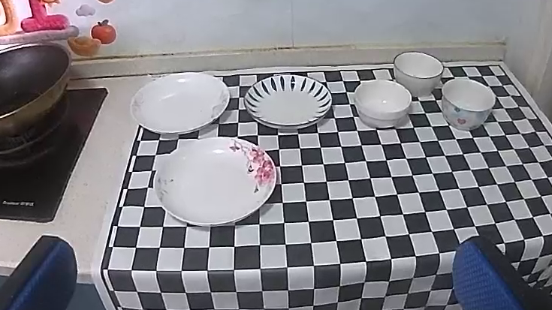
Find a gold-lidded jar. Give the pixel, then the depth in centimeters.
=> not in the image
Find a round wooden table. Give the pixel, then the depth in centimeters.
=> not in view
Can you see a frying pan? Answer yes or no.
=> yes
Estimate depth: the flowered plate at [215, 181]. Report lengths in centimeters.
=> 80 centimetres
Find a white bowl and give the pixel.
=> [381, 102]
